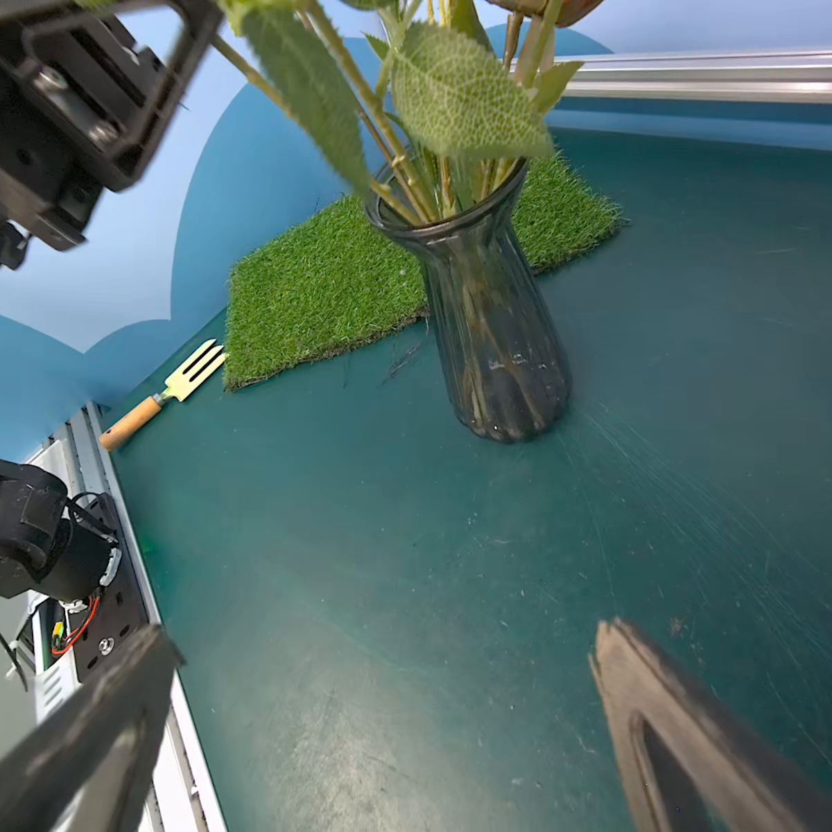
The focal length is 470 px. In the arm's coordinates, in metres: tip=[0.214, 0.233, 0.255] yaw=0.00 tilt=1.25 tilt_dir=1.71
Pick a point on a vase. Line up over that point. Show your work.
Vase: pixel (503, 359)
Going straight down, the gripper lands at: (541, 798)
Error right in the image ≈ 0.037 m (measured parallel to the ground, though from here the point appears left of the landing spot)
Error up in the image ≈ 0.227 m
Image right, in the arm's axes = (cos(yaw), sin(yaw)) = (cos(0.00), sin(0.00)) = (1.000, 0.000)
Image up, in the arm's axes = (-sin(yaw), cos(yaw)) = (0.000, 1.000)
Move = error right · image right + error up · image up = 0.037 · (1.000, 0.000) + 0.227 · (0.000, 1.000) = (0.037, 0.227) m
Goal = tip + move = (0.214, 0.233) + (0.037, 0.227) = (0.251, 0.460) m
Distance to move = √(0.037² + 0.227²) = 0.230 m
Lined up before the move (within 0.02 m)? 0.230 ≥ 0.02, so no
